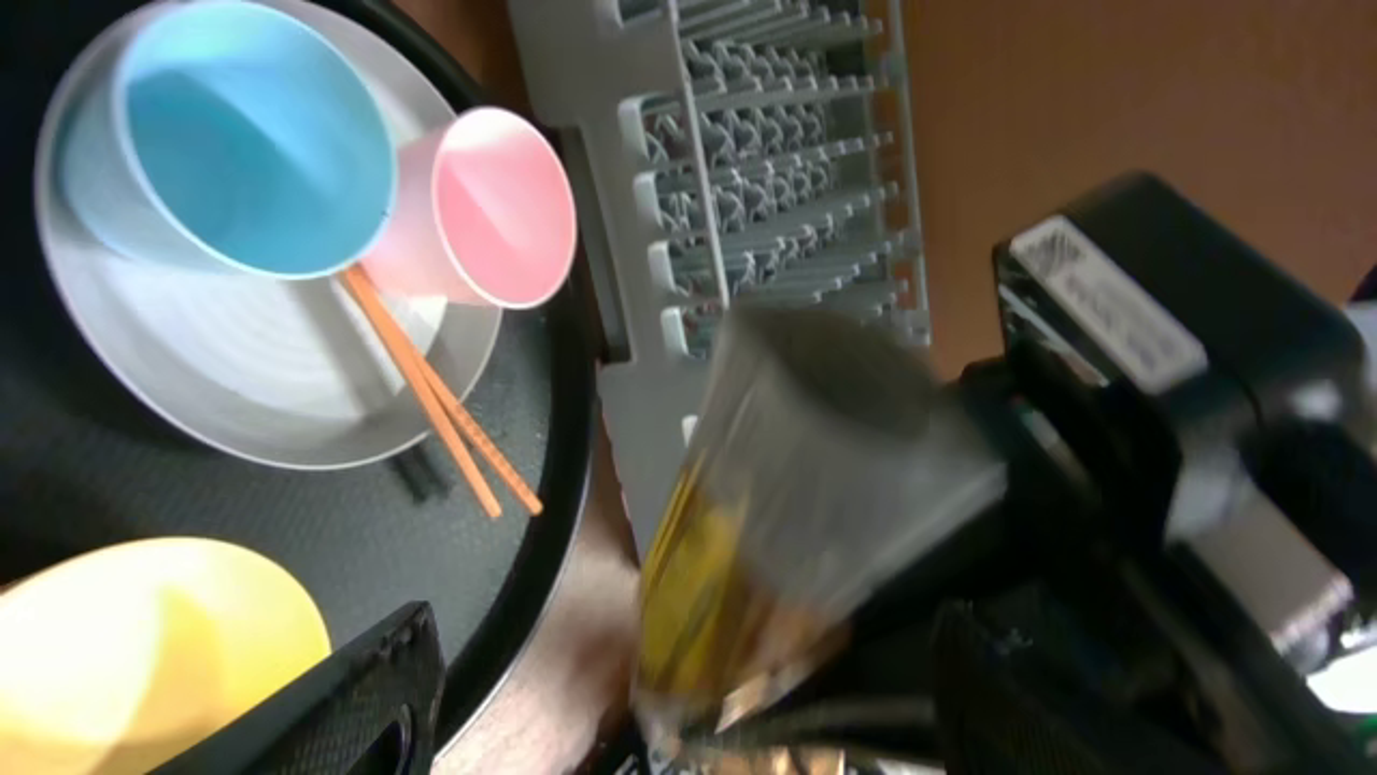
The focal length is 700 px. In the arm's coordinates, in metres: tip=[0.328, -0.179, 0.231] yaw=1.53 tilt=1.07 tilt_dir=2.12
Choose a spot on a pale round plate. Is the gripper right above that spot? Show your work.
Pale round plate: at (246, 354)
Spot straight below the gripper: (67, 506)
Gap right in the picture ≈ 0.052 m
Gap up in the picture ≈ 0.055 m
Picture right, in the arm's axes = (cos(yaw), sin(yaw)) = (cos(1.53), sin(1.53)) = (0.041, 0.999)
Picture up, in the arm's axes = (-sin(yaw), cos(yaw)) = (-0.999, 0.041)
Move = gap right * picture right + gap up * picture up = 0.052 * (0.041, 0.999) + 0.055 * (-0.999, 0.041) = (-0.053, 0.054) m
New position = tip + move = (0.328, -0.179) + (-0.053, 0.054) = (0.275, -0.125) m
Length of the move = sqrt((-0.053)^2 + 0.054^2) = 0.076 m
Lined up (within 0.02 m)? 0.076 >= 0.02, so no
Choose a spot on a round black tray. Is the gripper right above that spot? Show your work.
Round black tray: at (379, 530)
Spot straight below the gripper: (67, 506)
Gap right in the picture ≈ 0.116 m
Gap up in the picture ≈ -0.021 m
Picture right, in the arm's axes = (cos(yaw), sin(yaw)) = (cos(1.53), sin(1.53)) = (0.041, 0.999)
Picture up, in the arm's axes = (-sin(yaw), cos(yaw)) = (-0.999, 0.041)
Move = gap right * picture right + gap up * picture up = 0.116 * (0.041, 0.999) + (-0.021) * (-0.999, 0.041) = (0.026, 0.115) m
New position = tip + move = (0.328, -0.179) + (0.026, 0.115) = (0.354, -0.064) m
Length of the move = sqrt(0.026^2 + 0.115^2) = 0.118 m
Lined up (within 0.02 m)? 0.118 >= 0.02, so no
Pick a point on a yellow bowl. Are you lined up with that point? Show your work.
Yellow bowl: at (160, 631)
Spot straight below the gripper: (67, 506)
Gap right in the picture ≈ 0.027 m
Gap up in the picture ≈ -0.047 m
Picture right, in the arm's axes = (cos(yaw), sin(yaw)) = (cos(1.53), sin(1.53)) = (0.041, 0.999)
Picture up, in the arm's axes = (-sin(yaw), cos(yaw)) = (-0.999, 0.041)
Move = gap right * picture right + gap up * picture up = 0.027 * (0.041, 0.999) + (-0.047) * (-0.999, 0.041) = (0.048, 0.025) m
New position = tip + move = (0.328, -0.179) + (0.048, 0.025) = (0.376, -0.154) m
Length of the move = sqrt(0.048^2 + 0.025^2) = 0.054 m
Lined up (within 0.02 m)? 0.054 >= 0.02, so no
